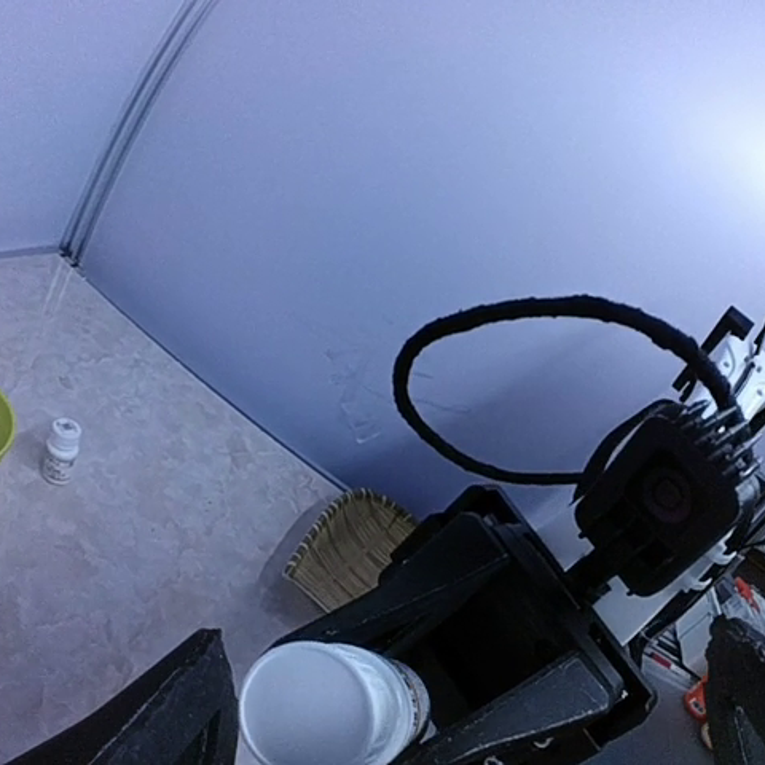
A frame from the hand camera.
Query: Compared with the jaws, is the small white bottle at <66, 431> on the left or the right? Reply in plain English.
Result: Looks like left.
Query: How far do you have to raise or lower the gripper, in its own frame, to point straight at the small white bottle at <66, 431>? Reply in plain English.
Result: It's 10.9 centimetres down.
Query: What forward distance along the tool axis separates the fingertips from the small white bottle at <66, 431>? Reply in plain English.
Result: 25.5 centimetres ahead.
